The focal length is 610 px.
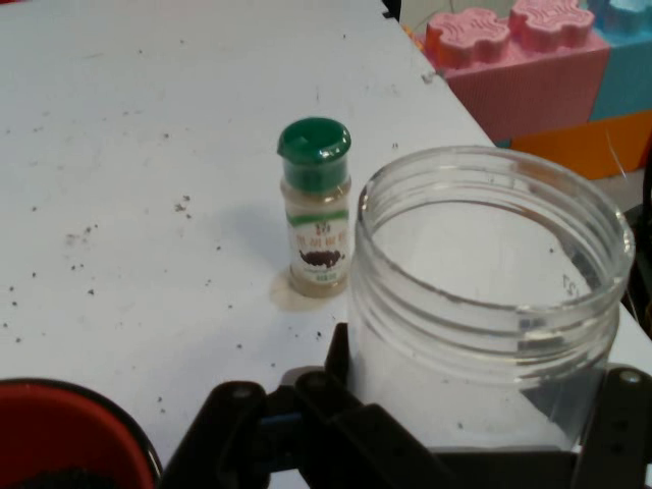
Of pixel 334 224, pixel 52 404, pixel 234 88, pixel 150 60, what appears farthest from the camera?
pixel 150 60

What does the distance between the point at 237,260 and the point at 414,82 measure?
241 millimetres

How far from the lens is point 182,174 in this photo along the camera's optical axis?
457 millimetres

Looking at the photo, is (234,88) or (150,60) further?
(150,60)

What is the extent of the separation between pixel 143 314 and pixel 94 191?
130mm

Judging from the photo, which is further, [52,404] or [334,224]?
[334,224]

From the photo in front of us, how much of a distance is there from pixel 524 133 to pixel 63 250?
2.941 ft

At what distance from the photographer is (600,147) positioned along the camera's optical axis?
1.184 m

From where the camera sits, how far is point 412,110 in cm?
49.8

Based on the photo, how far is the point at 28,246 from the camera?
414 mm

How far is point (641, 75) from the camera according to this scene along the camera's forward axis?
3.544 ft

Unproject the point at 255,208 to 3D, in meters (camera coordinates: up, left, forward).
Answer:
(0.025, 0.049, 0.426)

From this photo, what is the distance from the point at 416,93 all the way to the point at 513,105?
1.969ft

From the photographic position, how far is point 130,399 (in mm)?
327

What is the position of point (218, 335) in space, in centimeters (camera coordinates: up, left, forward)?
(-5.2, 6.1, 35.2)

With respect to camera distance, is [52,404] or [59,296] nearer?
[52,404]

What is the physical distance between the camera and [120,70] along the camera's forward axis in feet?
1.878

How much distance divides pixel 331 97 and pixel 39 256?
259 millimetres

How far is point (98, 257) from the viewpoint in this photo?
40.2 centimetres

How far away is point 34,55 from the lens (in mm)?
603

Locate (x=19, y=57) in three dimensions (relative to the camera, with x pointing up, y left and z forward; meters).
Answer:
(0.182, 0.295, 0.601)

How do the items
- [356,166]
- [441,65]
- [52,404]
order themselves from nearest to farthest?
[52,404]
[356,166]
[441,65]

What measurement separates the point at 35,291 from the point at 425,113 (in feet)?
1.022
